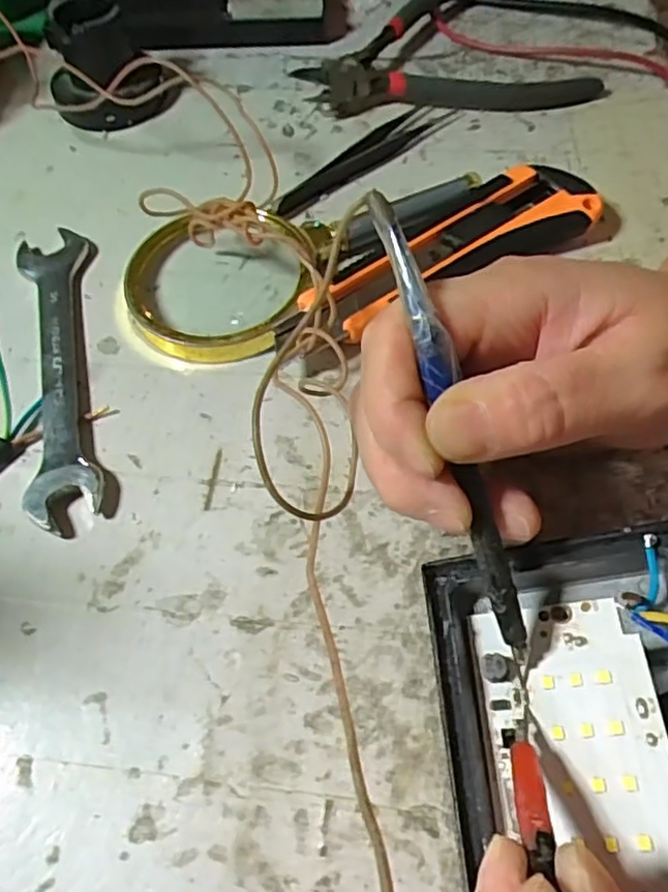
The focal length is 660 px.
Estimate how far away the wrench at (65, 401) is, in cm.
26.0
